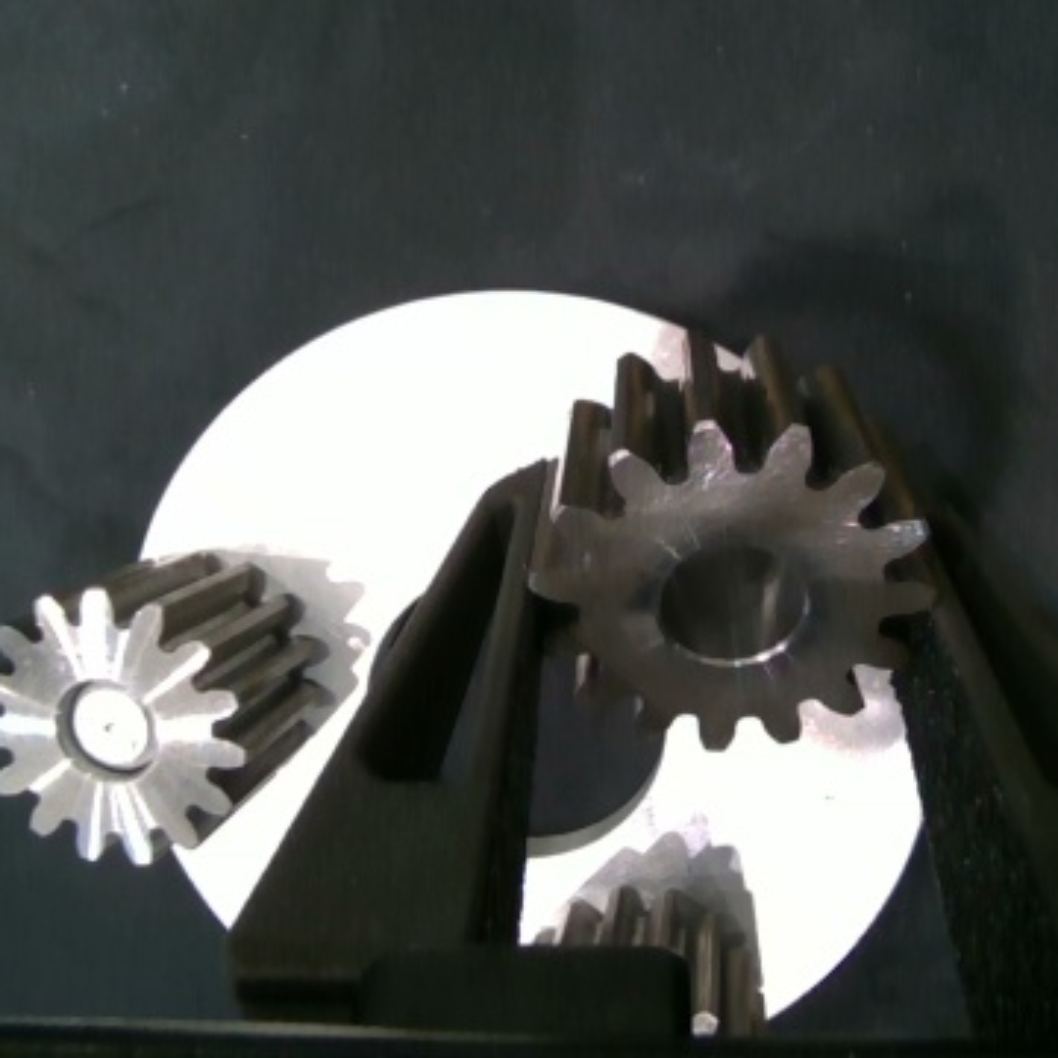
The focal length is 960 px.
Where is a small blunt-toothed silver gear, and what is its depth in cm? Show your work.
Pixel: (157, 700)
Edge pixels: (53, 598), (243, 798)
Size in pixels = sqrt((243 - 53)^2 + (798 - 598)^2) = 276 px
Real size ≈ 3.8 cm
Depth = focal length * real size / size in pixels = 960 * 3.8 / 276 = 13.2 cm
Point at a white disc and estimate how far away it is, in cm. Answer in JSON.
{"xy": [342, 468], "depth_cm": 15.3}
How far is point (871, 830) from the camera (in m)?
0.157
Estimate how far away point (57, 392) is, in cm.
16.2
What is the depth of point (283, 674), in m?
0.150
